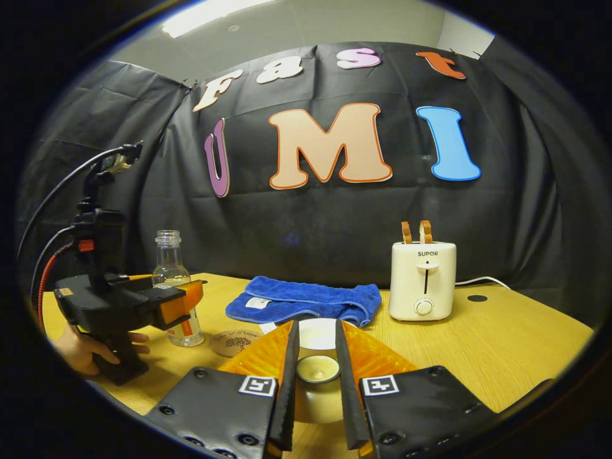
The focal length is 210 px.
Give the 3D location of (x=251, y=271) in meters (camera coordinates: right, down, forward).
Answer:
(-0.206, 0.179, 0.728)

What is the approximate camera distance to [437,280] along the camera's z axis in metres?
0.296

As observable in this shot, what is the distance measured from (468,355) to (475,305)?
0.236 m

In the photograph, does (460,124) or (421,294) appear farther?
(460,124)

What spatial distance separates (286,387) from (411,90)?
860 mm

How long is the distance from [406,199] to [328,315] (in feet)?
1.355

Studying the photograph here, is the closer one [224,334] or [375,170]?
[224,334]

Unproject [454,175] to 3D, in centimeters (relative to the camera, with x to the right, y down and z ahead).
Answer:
(42.7, -18.4, 45.7)

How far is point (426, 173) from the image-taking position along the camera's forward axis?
0.496 m

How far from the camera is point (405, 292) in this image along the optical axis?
1.068ft

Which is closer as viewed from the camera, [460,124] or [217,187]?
[460,124]

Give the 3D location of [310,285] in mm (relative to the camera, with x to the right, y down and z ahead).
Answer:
(10, 166, 508)

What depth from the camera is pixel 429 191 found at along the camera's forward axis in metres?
0.496

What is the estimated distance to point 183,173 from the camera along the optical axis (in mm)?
813

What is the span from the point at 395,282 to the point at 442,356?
188 mm

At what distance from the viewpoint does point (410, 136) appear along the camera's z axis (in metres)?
0.504

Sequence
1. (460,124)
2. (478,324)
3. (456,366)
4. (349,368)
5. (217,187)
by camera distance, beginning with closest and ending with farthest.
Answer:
(349,368), (456,366), (478,324), (460,124), (217,187)

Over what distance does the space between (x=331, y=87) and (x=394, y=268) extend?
0.739m

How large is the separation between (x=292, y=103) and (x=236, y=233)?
597 millimetres

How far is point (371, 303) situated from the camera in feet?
1.234

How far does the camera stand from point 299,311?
1.140 feet

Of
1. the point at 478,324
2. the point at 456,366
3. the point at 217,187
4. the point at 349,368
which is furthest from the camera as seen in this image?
the point at 217,187

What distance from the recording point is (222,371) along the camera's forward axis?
64mm
